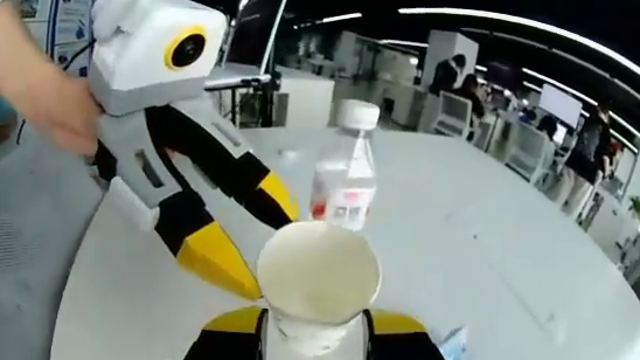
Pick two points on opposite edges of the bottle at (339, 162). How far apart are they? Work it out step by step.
Actual size ≈ 4.9 cm
Edges: (319, 159), (374, 168)
Apparent size = √((374 - 319)² + (168 - 159)²) = 56 px
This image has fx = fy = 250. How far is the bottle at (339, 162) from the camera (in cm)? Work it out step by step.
Distance = focal length × actual size / apparent size = 250 × 4.9 / 56 = 21.9 cm
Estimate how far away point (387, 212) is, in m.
0.38
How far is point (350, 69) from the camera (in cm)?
440.6
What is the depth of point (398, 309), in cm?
23.0
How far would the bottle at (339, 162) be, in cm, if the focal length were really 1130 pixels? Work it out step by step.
Distance = focal length × actual size / apparent size = 1130 × 4.9 / 56 = 98.9 cm
